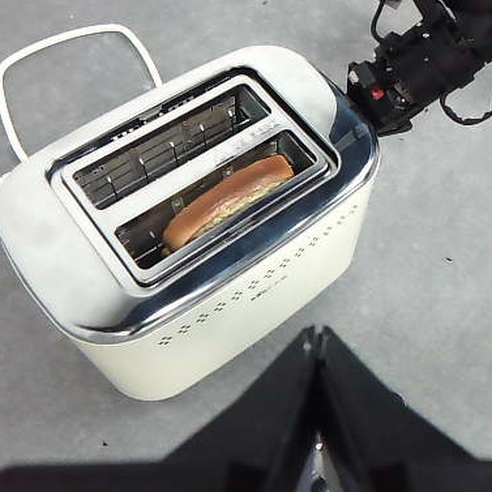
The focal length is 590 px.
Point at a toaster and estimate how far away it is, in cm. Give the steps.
Pixel: (242, 272)
Edge pixels: (48, 316), (347, 103)
Apparent size = sqrt((347 - 48)^2 + (316 - 103)^2) = 367 px
Actual size ≈ 24.7 cm
Distance from the camera = focal length * actual size / apparent size = 590 * 24.7 / 367 = 39.7 cm
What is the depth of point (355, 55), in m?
0.699
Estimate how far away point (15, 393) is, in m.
0.495
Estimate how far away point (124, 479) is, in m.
0.055
